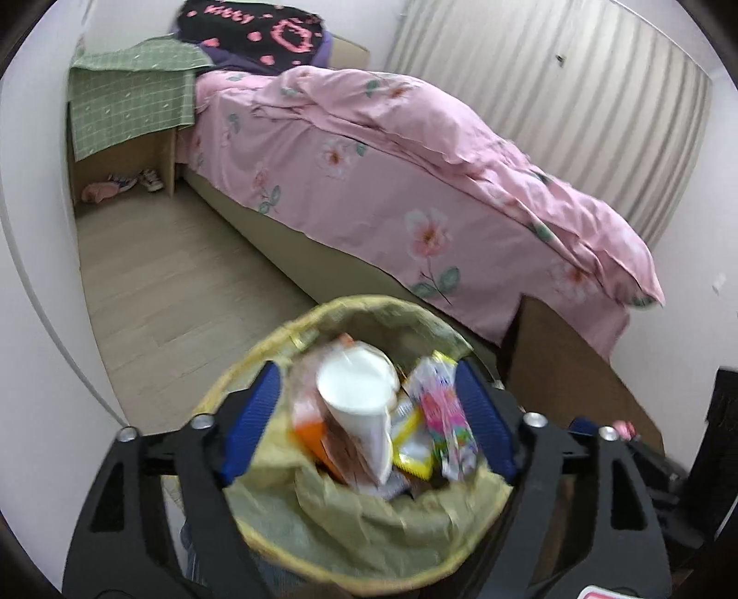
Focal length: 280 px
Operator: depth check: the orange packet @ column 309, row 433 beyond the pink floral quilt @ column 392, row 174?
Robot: No.
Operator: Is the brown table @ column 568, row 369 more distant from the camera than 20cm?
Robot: Yes.
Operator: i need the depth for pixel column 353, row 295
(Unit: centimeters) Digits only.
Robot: 78.6
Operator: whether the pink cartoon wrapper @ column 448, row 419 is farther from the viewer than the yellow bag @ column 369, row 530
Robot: Yes.
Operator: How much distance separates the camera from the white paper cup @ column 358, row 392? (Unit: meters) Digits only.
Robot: 0.163
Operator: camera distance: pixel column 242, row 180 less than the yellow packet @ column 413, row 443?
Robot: No.
